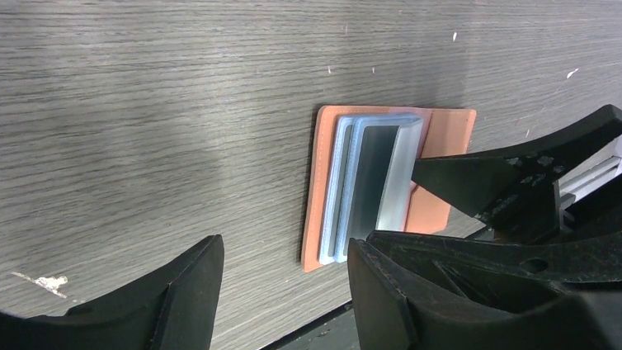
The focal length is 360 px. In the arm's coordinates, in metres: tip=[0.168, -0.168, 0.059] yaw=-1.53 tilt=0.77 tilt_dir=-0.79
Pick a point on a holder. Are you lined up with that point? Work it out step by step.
Holder: pixel (444, 132)
Going straight down, the gripper lands at: (229, 205)
Offset right in the picture ≈ 0.172 m
Offset up in the picture ≈ 0.021 m
Picture right, in the arm's axes = (cos(yaw), sin(yaw)) = (cos(-1.53), sin(-1.53)) = (0.041, -0.999)
Picture up, in the arm's axes = (-sin(yaw), cos(yaw)) = (0.999, 0.041)
Move = offset right * picture right + offset up * picture up = 0.172 * (0.041, -0.999) + 0.021 * (0.999, 0.041) = (0.028, -0.171) m
Target = tip + move = (0.168, -0.168) + (0.028, -0.171) = (0.196, -0.339) m
Length of the move = sqrt(0.028^2 + (-0.171)^2) = 0.173 m
Lined up (within 0.02 m)? 0.173 >= 0.02, so no
